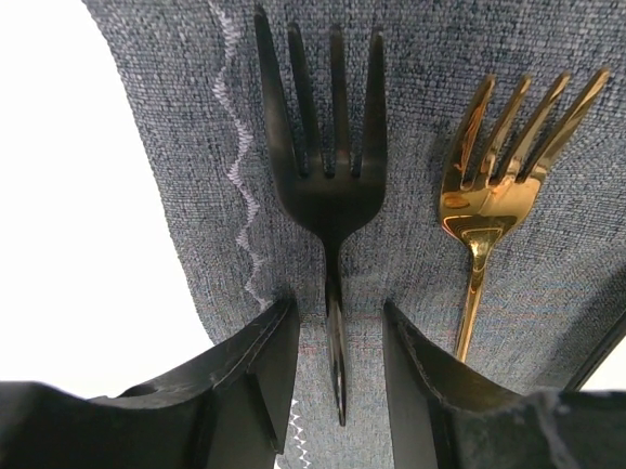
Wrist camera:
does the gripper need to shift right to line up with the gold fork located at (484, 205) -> yes
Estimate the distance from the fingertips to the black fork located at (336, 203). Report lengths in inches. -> Measured from the fingertips, the black fork located at (336, 203) is 2.2 in away.
